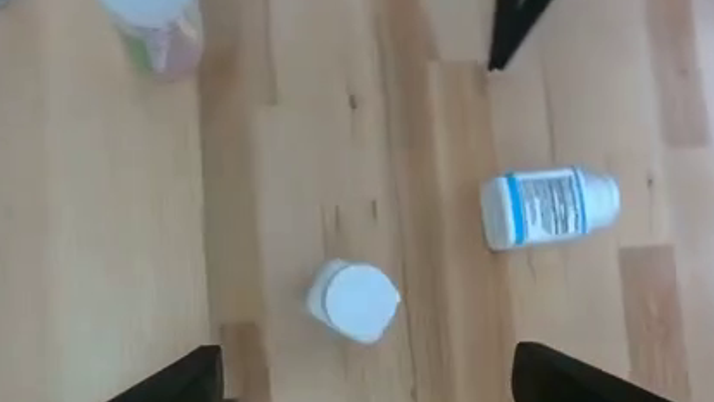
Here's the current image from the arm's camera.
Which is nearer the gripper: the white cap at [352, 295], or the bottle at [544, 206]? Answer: the white cap
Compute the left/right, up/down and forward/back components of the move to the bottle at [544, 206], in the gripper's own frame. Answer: right by 0.138 m, down by 0.028 m and forward by 0.265 m
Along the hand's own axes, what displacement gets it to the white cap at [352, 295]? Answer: right by 0.008 m, down by 0.058 m and forward by 0.182 m
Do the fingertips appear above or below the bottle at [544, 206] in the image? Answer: below
